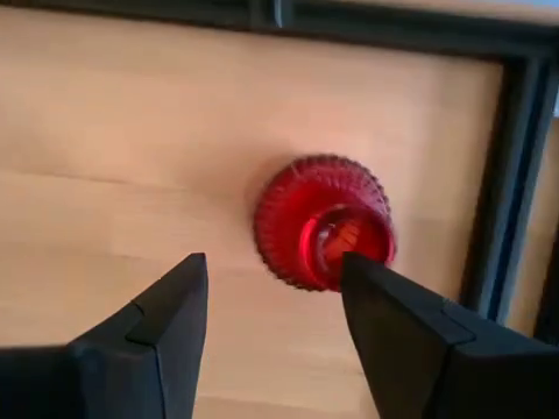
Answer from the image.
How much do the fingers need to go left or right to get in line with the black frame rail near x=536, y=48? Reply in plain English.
The TCP must translate sideways to align with the black frame rail near x=536, y=48, by 16.8 centimetres right.
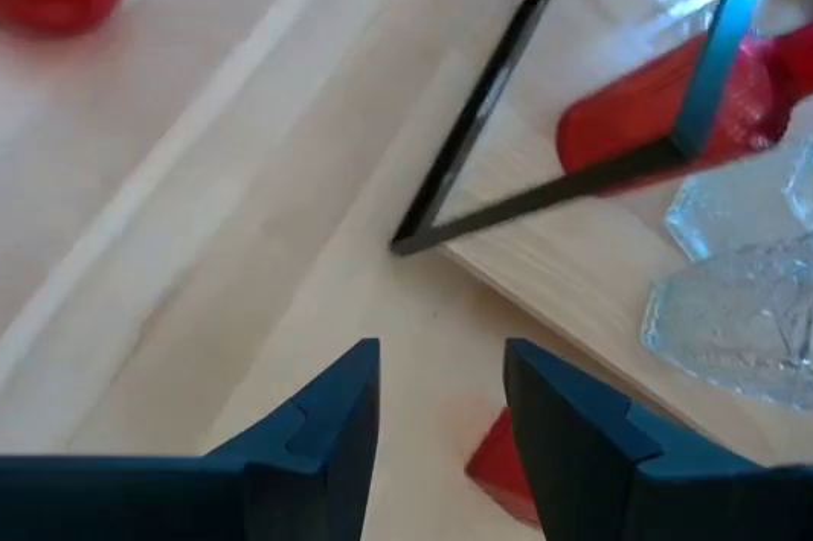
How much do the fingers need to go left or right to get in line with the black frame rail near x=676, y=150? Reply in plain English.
The TCP must translate sideways to align with the black frame rail near x=676, y=150, by 5.6 centimetres right.
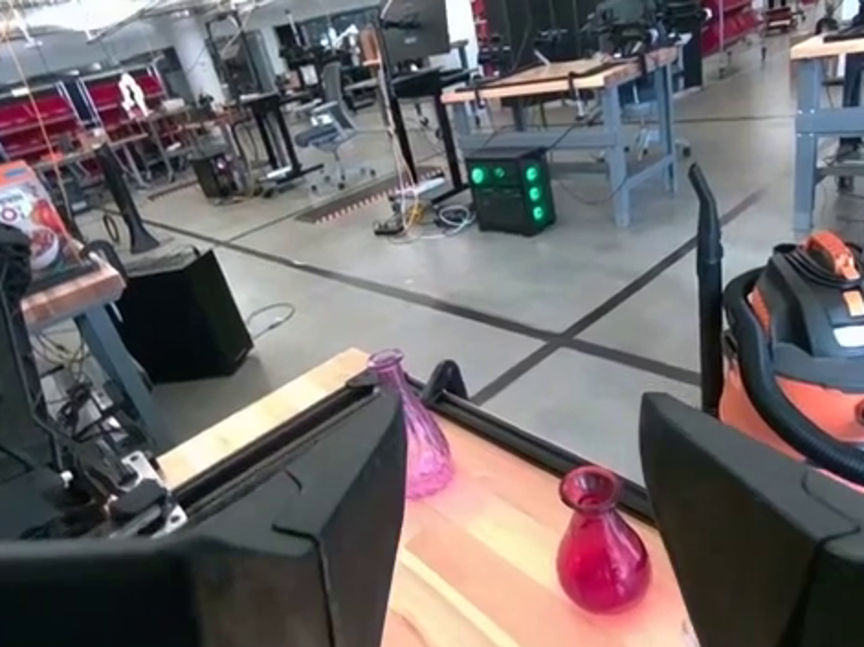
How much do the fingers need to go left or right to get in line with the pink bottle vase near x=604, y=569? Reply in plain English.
The TCP must translate sideways to align with the pink bottle vase near x=604, y=569, by 9.3 centimetres right.
